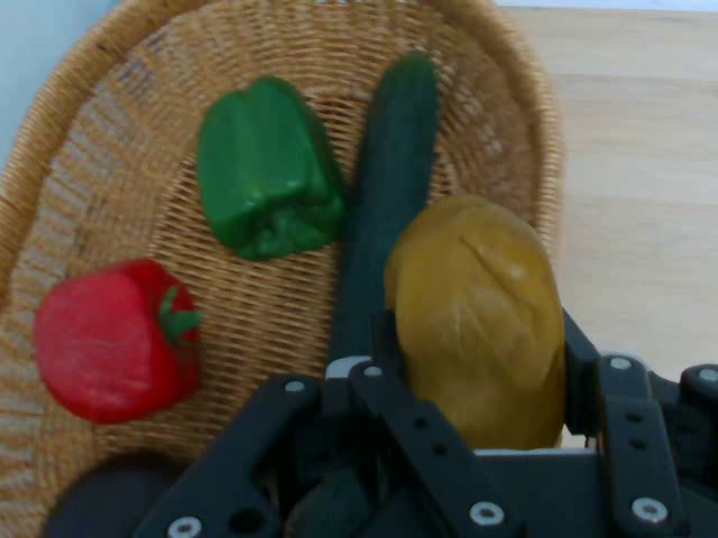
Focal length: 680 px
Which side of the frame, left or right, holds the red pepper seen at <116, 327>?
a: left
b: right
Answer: a
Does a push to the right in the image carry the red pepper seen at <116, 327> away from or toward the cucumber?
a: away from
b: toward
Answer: b
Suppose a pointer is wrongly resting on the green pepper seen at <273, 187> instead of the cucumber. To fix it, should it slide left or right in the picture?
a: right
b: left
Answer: a
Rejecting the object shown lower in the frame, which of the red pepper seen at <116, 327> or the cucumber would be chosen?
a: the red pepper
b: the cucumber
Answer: b
